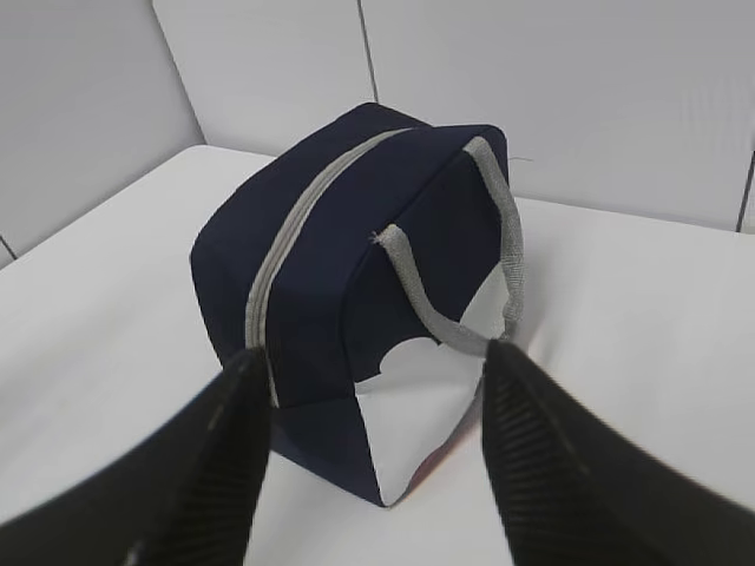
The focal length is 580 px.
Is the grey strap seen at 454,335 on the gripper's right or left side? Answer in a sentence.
In this image, the grey strap seen at 454,335 sits on the gripper's right.
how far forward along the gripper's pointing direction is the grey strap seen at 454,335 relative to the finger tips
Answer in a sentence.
The fingertips would come level with the grey strap seen at 454,335 after a forward move of 20.1 centimetres.
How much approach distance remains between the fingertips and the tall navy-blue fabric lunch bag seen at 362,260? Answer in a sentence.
The forward distance from the fingertips along the approach axis to the tall navy-blue fabric lunch bag seen at 362,260 is 18.9 centimetres.
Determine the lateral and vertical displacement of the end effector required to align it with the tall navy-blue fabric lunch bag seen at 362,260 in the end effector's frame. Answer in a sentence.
In the end effector's frame, pointing the fingers straight at the tall navy-blue fabric lunch bag seen at 362,260 calls for a shift of 0.3 centimetres to the left and 5.7 centimetres down.
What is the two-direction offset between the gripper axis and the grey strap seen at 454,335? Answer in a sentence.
In the gripper frame, pointing the fingers straight at the grey strap seen at 454,335 calls for a shift of 5.2 centimetres to the right and 11.4 centimetres down.
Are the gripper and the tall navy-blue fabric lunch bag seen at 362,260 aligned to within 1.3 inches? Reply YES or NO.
NO.
